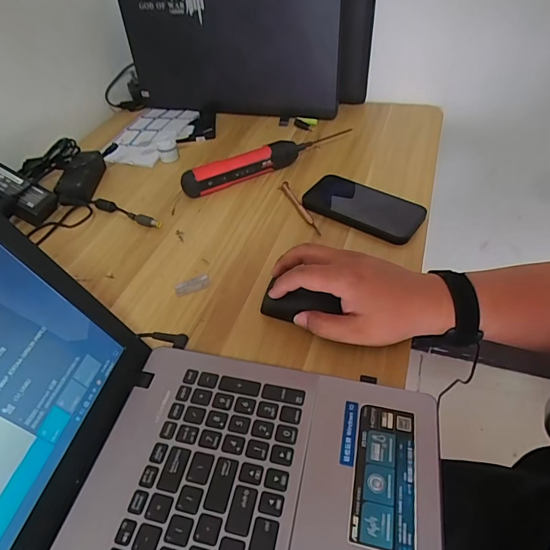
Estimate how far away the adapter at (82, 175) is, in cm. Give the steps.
Opposite edges: (96, 150), (67, 205)
Actual size parallel to the image plane ≈ 9.2 cm
Size in the image = √((96 - 67)² + (205 - 150)²) = 62 px
Focal length ≈ 400 px
Distance from the camera = focal length · actual size / size in the image = 400 · 9.2 / 62 = 59.4 cm
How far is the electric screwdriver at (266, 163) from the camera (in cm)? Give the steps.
Opposite edges: (181, 186), (352, 129)
Actual size parallel to the image plane ≈ 26.3 cm
Size in the image = √((352 - 181)² + (186 - 129)²) = 180 px
Distance from the camera = focal length · actual size / size in the image = 400 · 26.3 / 180 = 58.4 cm
